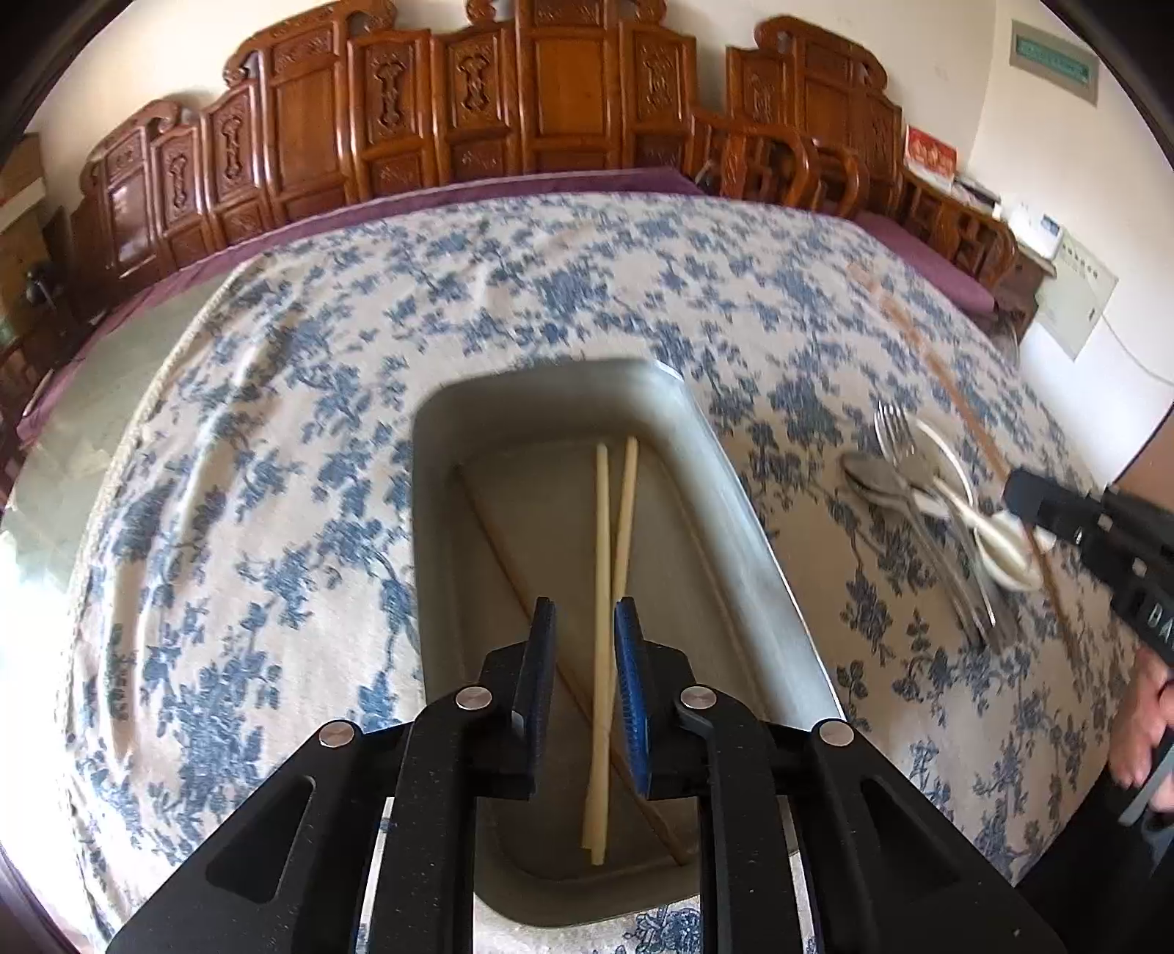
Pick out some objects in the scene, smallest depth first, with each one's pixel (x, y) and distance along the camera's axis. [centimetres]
- light wooden chopstick: [596, 805], 14.2 cm
- light wooden chopstick: [494, 539], 20.9 cm
- gray metal tray: [503, 482], 22.7 cm
- silver metal spoon: [876, 480], 23.4 cm
- wooden armchair: [727, 157], 79.1 cm

